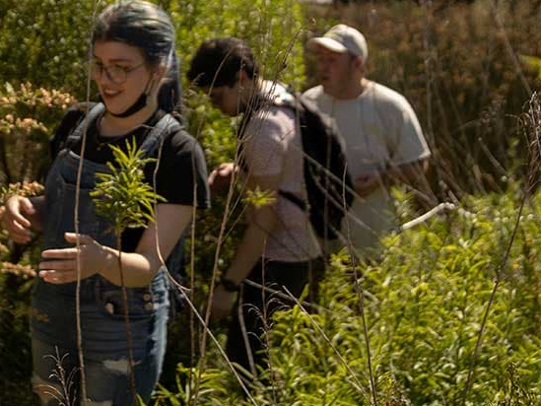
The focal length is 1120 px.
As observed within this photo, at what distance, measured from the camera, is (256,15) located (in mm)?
4907

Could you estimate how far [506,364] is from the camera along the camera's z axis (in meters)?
3.30

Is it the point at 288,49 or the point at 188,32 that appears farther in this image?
the point at 188,32

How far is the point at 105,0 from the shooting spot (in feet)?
14.0

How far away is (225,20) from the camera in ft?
16.2

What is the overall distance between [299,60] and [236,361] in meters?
1.39

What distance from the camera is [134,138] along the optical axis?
3013 millimetres

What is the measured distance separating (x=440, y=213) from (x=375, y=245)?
501 mm

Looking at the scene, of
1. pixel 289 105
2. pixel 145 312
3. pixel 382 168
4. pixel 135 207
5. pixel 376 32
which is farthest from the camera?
pixel 376 32

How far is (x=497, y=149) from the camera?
992 cm

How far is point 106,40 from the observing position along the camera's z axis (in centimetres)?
302

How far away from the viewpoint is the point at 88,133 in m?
3.18

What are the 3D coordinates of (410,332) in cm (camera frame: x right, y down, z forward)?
(42, 39, 343)

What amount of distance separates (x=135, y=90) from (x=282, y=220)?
1.12m

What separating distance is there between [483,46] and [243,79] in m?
8.72

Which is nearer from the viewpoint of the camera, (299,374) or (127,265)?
(127,265)

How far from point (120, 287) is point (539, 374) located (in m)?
1.27

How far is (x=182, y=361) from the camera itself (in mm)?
4679

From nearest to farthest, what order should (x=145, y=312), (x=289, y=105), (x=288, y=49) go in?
(x=288, y=49), (x=145, y=312), (x=289, y=105)

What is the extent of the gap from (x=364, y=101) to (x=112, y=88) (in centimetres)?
211

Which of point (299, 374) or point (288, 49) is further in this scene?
point (299, 374)

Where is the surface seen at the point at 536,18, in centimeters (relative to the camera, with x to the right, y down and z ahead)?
(308, -215, 1339)

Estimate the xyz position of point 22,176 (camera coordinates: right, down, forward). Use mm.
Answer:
(-1051, -111, 4680)
